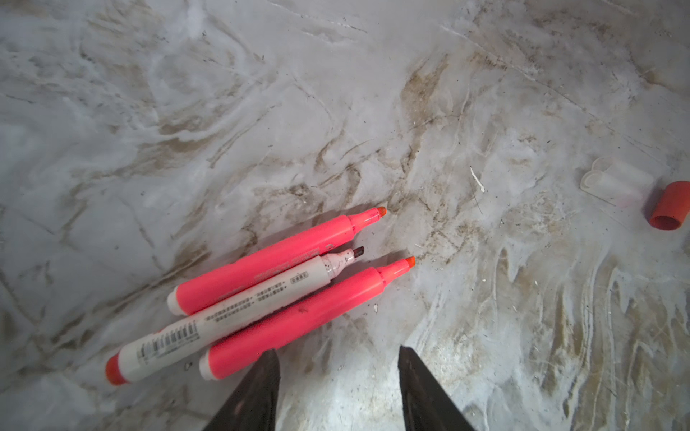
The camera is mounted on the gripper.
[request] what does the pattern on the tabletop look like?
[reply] It has a marbled pattern with brownish veins and streaks over pale grey.
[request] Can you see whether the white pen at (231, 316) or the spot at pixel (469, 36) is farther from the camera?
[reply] the spot at pixel (469, 36)
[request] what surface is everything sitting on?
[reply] a grey marble-look surface
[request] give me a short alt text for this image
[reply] Two pink markers and a white one lie uncapped side by side, with a gripper's dark fingers at the bottom edge.
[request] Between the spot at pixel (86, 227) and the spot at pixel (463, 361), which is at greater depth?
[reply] the spot at pixel (463, 361)
